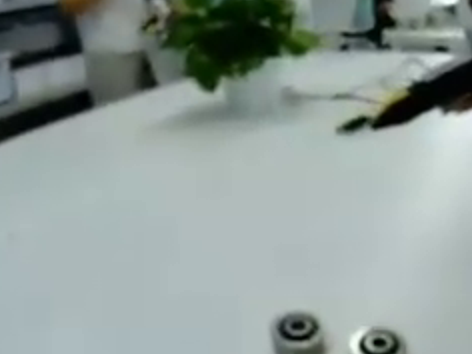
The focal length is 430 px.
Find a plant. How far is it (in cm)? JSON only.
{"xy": [237, 39], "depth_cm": 89.4}
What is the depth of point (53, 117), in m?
2.658
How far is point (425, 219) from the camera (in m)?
0.472
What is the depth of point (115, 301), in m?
0.381
